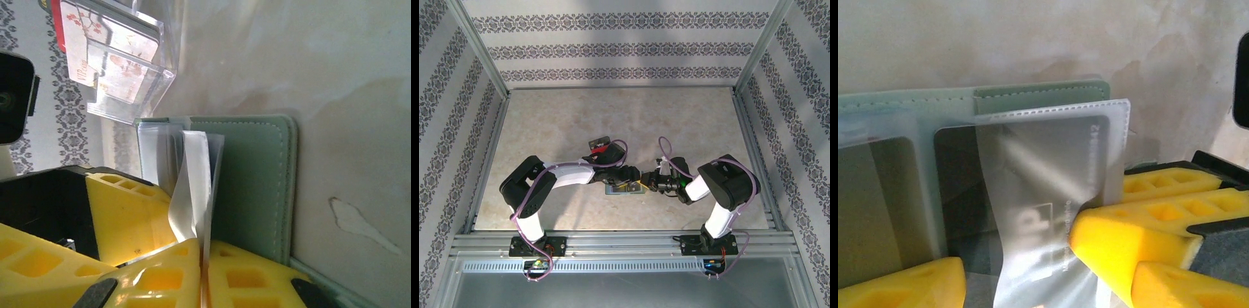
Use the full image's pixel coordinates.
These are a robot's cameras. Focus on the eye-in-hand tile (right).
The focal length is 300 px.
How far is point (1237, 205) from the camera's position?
101mm

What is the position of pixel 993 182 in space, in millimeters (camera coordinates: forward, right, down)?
(86, -14, 8)

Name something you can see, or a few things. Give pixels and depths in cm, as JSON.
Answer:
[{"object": "dark grey credit card", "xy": [961, 207], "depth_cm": 8.3}]

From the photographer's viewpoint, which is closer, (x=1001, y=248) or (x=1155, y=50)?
(x=1001, y=248)

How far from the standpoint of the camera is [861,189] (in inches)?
2.70

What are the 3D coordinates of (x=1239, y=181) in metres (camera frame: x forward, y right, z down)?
(0.132, 0.088, 0.013)

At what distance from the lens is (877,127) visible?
0.068 meters

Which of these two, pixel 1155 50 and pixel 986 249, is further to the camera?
pixel 1155 50

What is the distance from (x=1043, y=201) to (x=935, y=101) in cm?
4.5

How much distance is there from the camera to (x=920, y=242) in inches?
3.13

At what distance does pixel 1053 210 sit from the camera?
0.328 ft

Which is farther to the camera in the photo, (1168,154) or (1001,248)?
(1168,154)

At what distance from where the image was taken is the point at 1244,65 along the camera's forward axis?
0.425 ft

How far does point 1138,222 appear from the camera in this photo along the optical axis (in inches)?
3.66

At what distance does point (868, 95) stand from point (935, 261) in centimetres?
4.8

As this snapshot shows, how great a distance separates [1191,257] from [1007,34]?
84mm

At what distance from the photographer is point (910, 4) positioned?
7.3 cm

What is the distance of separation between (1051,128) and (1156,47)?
3.06 inches
